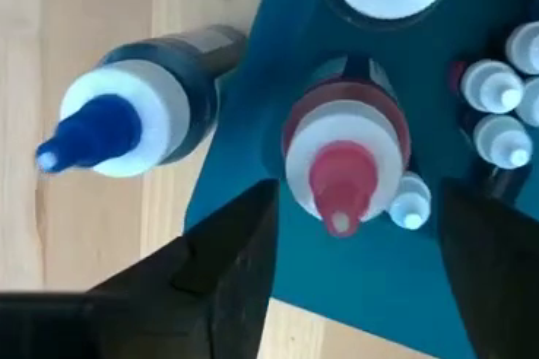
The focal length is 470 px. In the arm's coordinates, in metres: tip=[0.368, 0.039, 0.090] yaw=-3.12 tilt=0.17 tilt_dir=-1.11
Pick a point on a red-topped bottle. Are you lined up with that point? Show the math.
Red-topped bottle: at (345, 161)
Going straight down, the gripper lands at: (363, 200)
Error right in the picture ≈ -0.005 m
Error up in the picture ≈ 0.012 m
Picture right, in the arm's axes = (cos(yaw), sin(yaw)) = (cos(-3.12), sin(-3.12)) = (-1.000, -0.022)
Picture up, in the arm's axes = (-sin(yaw), cos(yaw)) = (0.022, -1.000)
Move = error right × picture right + error up × picture up = -0.005 × (-1.000, -0.022) + 0.012 × (0.022, -1.000) = (0.005, -0.012) m
Target = tip + move = (0.368, 0.039) + (0.005, -0.012) = (0.373, 0.027) m
Distance to move = √(0.005² + (-0.012)²) = 0.013 m
Lined up (within 0.02 m)? 0.013 < 0.02, so yes
